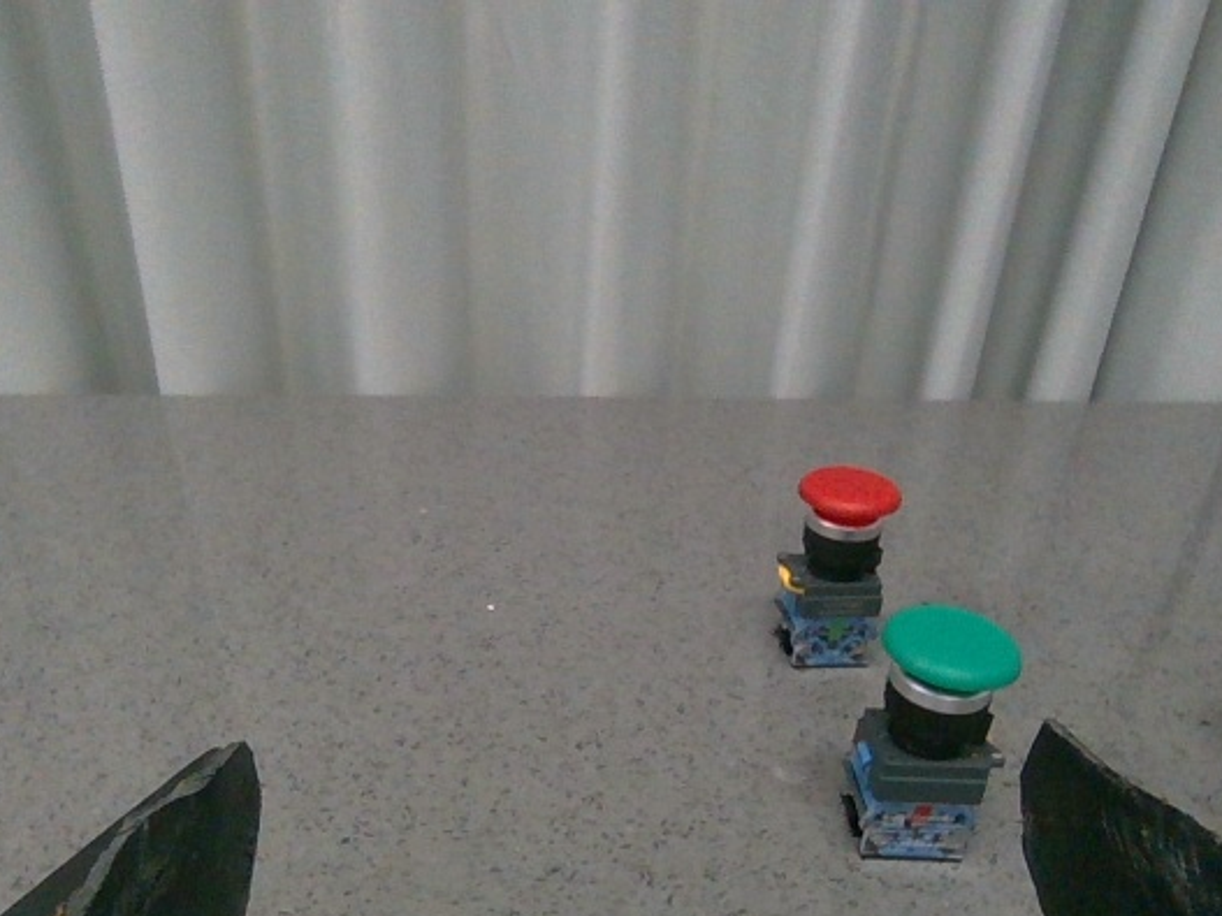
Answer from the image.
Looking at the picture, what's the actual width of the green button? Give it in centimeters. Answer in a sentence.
To grasp the green button, the gripper must open about 3.5 cm.
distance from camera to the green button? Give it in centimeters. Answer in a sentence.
By my estimate, the green button is 25.3 cm from the camera.
